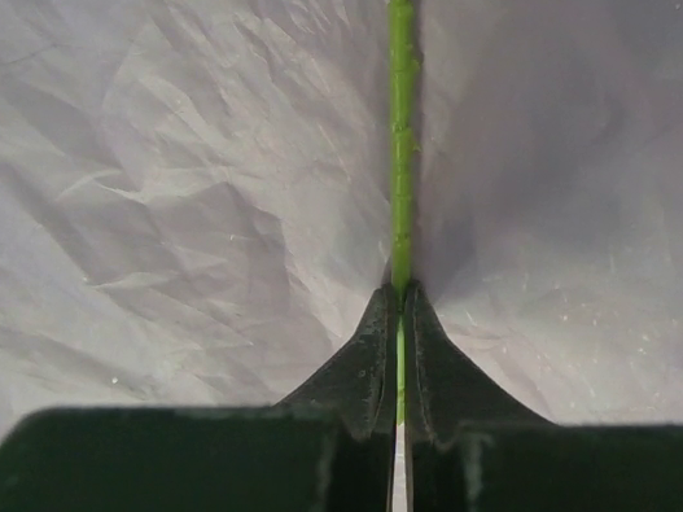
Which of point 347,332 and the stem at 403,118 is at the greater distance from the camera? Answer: The farther one is point 347,332.
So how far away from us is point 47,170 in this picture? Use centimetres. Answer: The camera is 14.0 centimetres from point 47,170.
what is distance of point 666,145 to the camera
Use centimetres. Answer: 11.0 centimetres.
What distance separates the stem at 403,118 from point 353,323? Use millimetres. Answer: I get 60 millimetres.
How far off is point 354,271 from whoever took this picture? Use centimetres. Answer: Point 354,271 sits about 14.6 centimetres away.
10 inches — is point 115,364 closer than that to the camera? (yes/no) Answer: Yes
